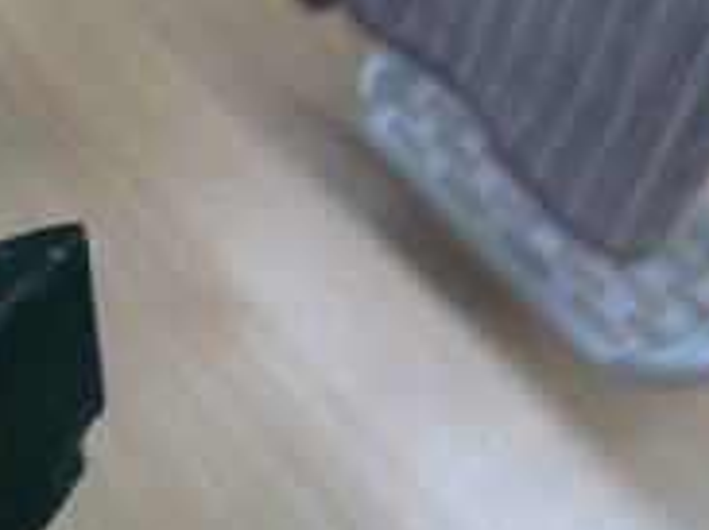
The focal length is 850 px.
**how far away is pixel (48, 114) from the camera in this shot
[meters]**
~0.332 meters

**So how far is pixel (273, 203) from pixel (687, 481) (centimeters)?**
~16.0 centimeters

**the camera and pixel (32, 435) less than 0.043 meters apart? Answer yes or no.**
no

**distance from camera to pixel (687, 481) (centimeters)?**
~23.4 centimeters

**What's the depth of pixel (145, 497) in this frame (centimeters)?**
~24.7 centimeters

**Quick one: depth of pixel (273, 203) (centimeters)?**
~29.8 centimeters

